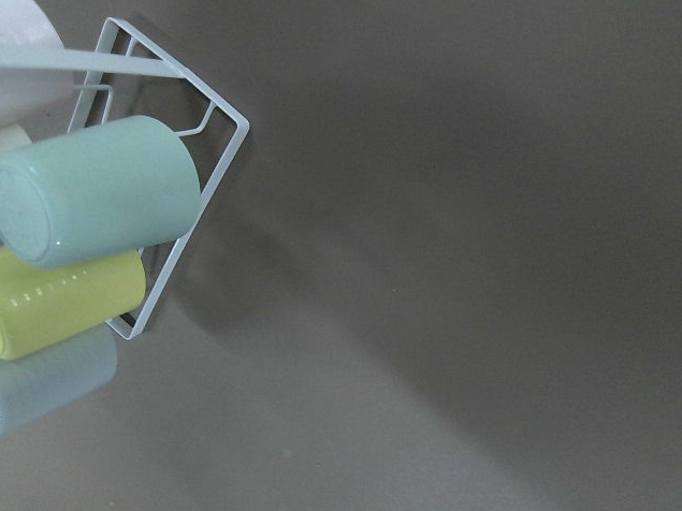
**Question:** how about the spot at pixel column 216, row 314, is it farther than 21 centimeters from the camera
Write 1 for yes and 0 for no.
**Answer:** 1

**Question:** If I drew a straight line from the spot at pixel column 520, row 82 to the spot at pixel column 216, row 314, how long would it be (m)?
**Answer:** ~0.285 meters

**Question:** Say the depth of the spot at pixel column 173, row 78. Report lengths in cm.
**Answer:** ~37.0 centimeters

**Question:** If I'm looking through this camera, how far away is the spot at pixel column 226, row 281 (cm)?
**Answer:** ~40.3 centimeters

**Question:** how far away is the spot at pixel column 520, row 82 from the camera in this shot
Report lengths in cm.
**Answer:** ~28.9 centimeters

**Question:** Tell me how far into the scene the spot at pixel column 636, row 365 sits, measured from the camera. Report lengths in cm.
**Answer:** ~30.7 centimeters

